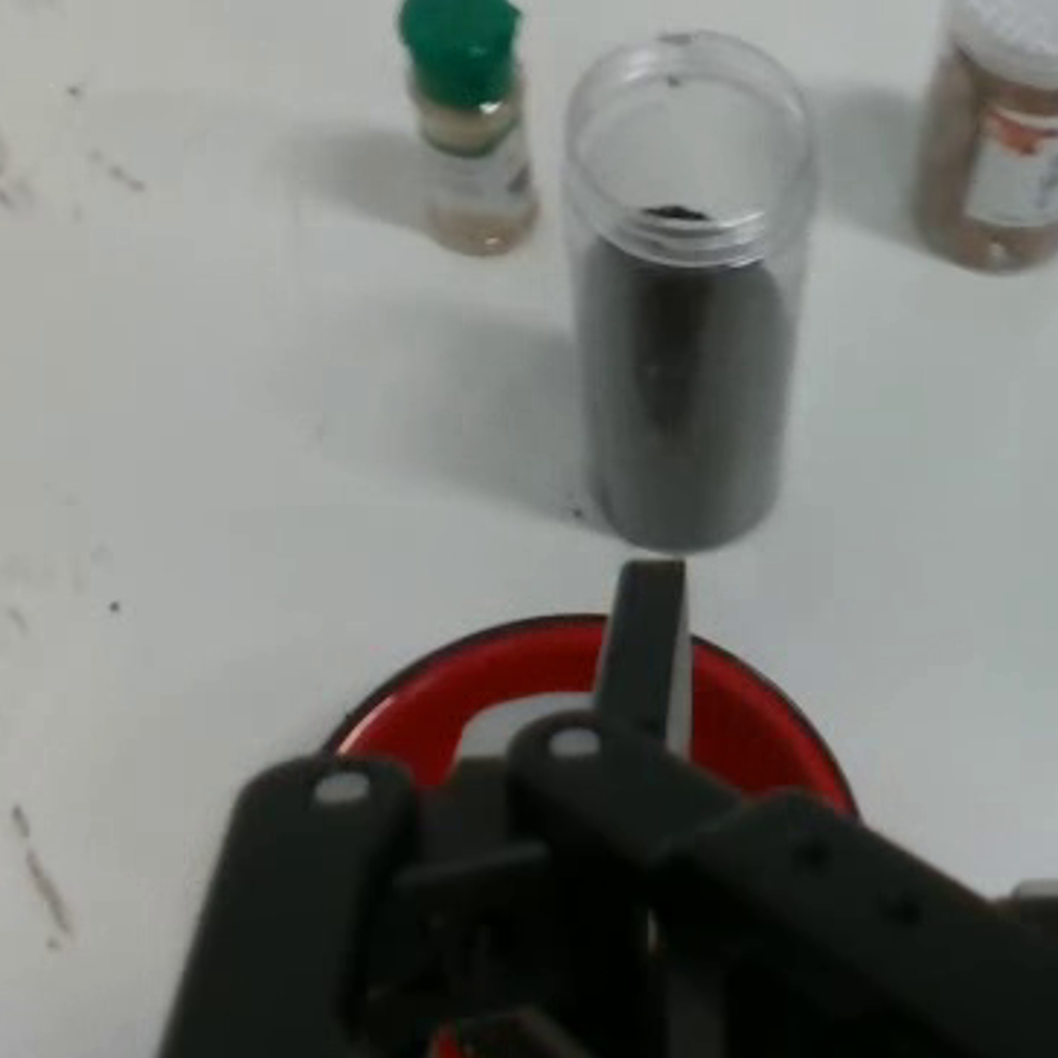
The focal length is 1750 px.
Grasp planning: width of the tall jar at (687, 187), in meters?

Roughly 0.059 meters

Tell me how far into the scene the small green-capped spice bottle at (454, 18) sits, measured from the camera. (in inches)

Roughly 21.2 inches

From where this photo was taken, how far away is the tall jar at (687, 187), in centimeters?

Roughly 42.5 centimeters

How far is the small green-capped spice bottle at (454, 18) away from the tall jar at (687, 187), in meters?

Roughly 0.153 meters

